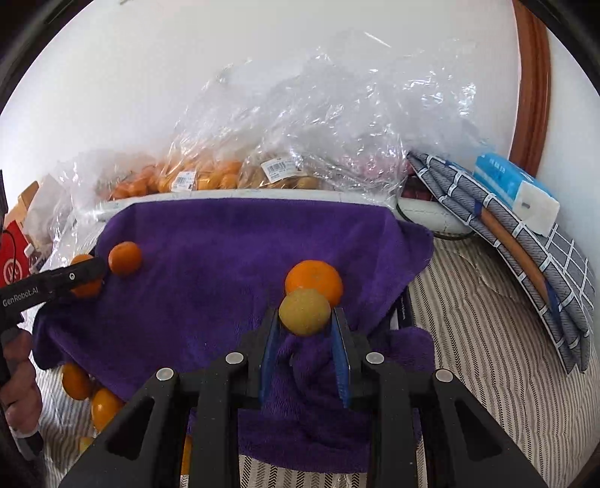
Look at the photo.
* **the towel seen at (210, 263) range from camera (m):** 0.20
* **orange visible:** Yes.
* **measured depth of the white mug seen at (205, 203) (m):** No white mug in this image.
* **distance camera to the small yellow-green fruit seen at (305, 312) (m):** 0.11
